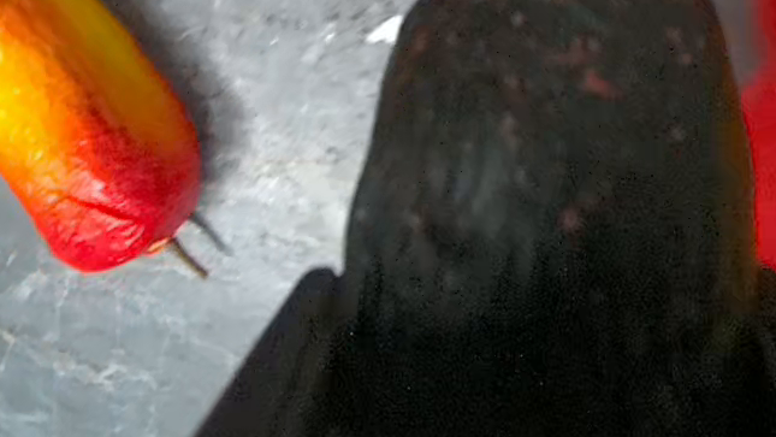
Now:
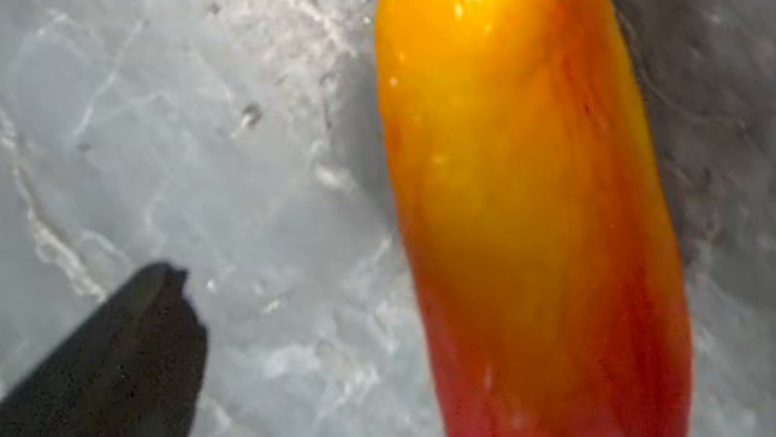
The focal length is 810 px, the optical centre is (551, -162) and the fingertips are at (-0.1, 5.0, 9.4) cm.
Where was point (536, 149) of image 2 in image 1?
[9, 72]
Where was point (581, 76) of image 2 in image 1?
[23, 30]
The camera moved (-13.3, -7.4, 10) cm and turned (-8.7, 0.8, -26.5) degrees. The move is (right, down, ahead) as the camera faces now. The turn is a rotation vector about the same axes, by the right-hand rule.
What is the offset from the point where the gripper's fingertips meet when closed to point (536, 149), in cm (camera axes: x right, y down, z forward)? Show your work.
Match in image 1: (9, 72)
Lens distortion: small
With the camera's turn undone = (9, 72) rotated by (8.7, -0.8, 26.5) degrees = (-23, -317)
Shift in x = -23 - 536 = -559 px
Pixels from centre = -23 - 551 = -574 px
Depth = (focal length * move right - pixels from centre * move ahead) / shift = (810 * (-13.3) - (-574) * 10) / (-559) = (-10773 - (-5740)) / (-559) = -5033 / (-559) = 9.0 cm
Right of the camera: about -0.2 cm
Down from the camera: about 3.2 cm
From the fingertips = (right, down, depth) - fingertips = (-0.2, 3.2, 9.0) - (-0.1, 5.0, 9.4) = (-0.1, -1.8, -0.4) cm
Between the fingers? maybe
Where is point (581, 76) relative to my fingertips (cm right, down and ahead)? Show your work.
Match in image 1: (23, 30)
Lens distortion: small
With the camera's turn undone = (23, 30) rotated by (8.7, -0.8, 26.5) degrees = (5, -349)
Shift in x = 5 - 581 = -576 px
Pixels from centre = 5 - 551 = -546 px
Depth = (focal length * move right - pixels from centre * move ahead) / shift = (810 * (-13.3) - (-546) * 10) / (-576) = (-10773 - (-5460)) / (-576) = -5313 / (-576) = 9.2 cm
Right of the camera: about 0.3 cm
Down from the camera: about 2.5 cm
From the fingertips = (right, down, depth) - fingertips = (0.3, 2.5, 9.2) - (-0.1, 5.0, 9.4) = (0.4, -2.5, -0.2) cm
Between the fingers? no
